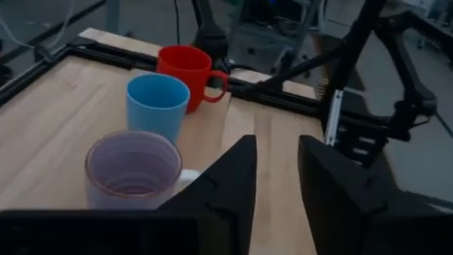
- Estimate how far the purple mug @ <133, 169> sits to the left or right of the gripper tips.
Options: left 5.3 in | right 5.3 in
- left 5.3 in
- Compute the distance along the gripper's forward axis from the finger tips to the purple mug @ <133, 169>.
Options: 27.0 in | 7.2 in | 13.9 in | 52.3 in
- 7.2 in
